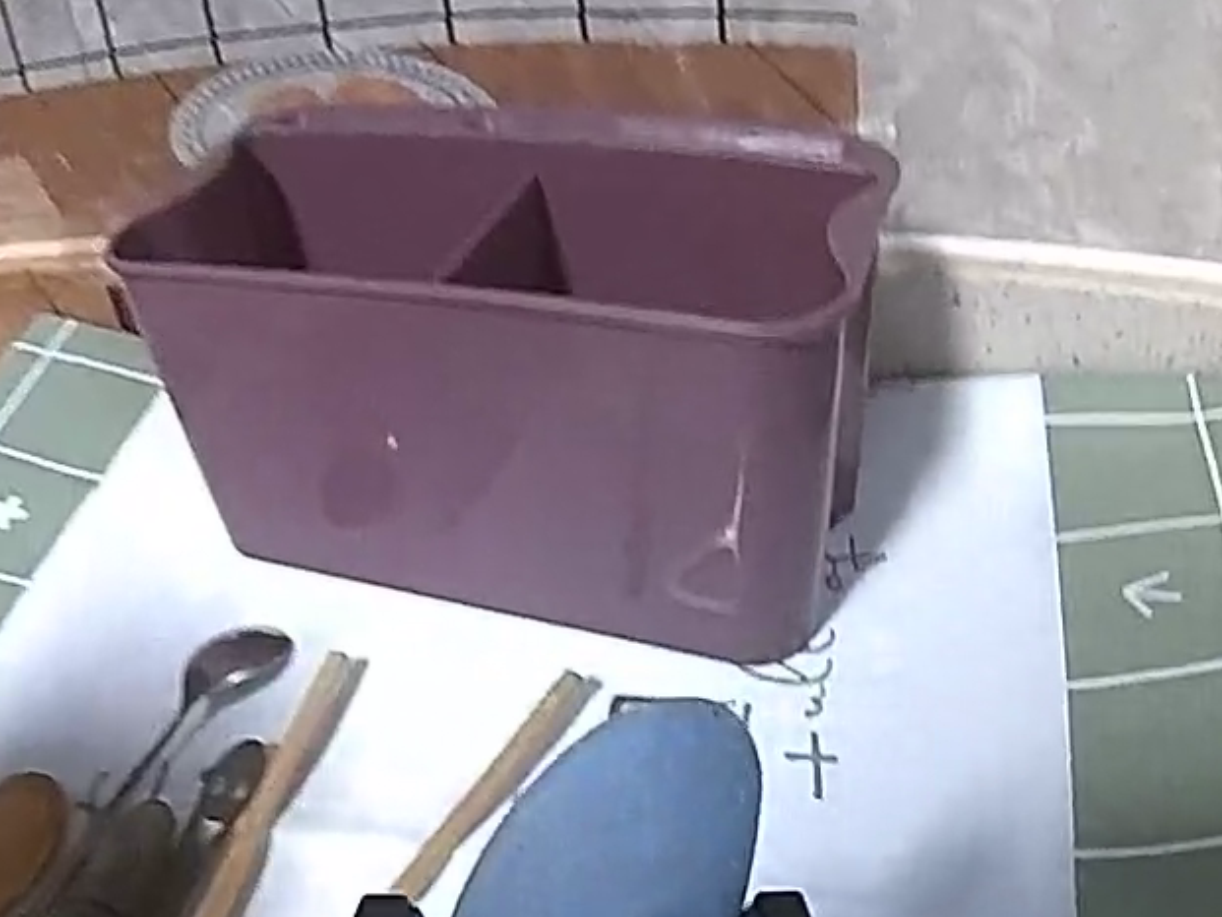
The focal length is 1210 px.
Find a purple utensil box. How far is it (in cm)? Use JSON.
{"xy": [506, 359], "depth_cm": 25.9}
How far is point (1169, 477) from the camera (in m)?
0.31
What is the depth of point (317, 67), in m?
0.35
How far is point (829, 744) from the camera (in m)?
0.29
